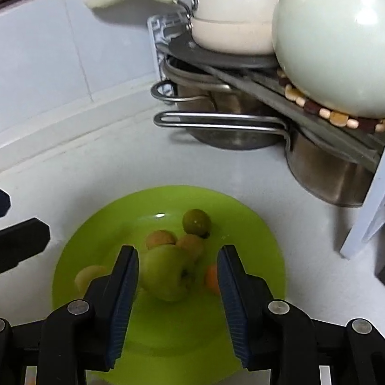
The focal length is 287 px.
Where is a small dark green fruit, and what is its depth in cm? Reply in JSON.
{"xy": [197, 222], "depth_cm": 27.6}
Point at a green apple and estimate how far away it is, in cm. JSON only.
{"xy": [169, 273], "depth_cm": 21.9}
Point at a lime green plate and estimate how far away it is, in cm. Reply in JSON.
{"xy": [248, 228], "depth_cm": 27.4}
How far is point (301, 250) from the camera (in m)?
0.27
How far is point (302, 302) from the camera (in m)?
0.22
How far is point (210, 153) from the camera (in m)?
0.40
